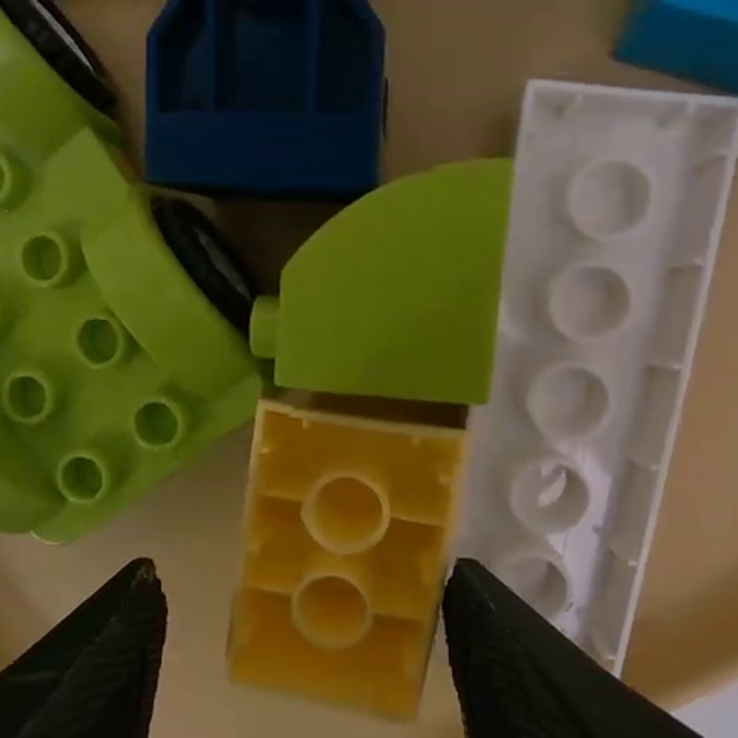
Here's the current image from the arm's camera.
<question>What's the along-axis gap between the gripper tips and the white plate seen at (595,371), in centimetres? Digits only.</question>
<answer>1.8</answer>
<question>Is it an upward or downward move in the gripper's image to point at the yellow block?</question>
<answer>up</answer>
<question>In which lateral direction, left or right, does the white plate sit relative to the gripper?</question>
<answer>right</answer>
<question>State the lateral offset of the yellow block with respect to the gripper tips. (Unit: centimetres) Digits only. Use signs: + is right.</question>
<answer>+0.6</answer>
